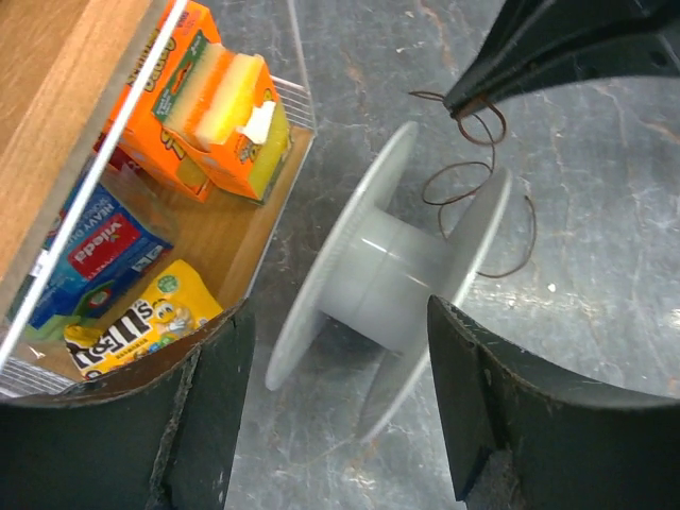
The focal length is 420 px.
> How far the fingers are from the spool @ (376, 271)? Measure in mm. No need to be exact.
102
